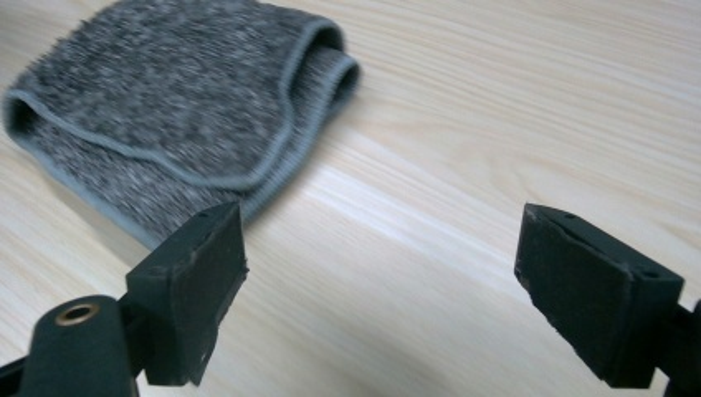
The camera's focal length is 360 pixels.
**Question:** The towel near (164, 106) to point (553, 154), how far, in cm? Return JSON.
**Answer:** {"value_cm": 19.9}

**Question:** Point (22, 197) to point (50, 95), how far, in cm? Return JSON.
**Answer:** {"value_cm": 5.2}

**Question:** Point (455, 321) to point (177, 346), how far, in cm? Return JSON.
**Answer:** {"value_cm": 10.6}

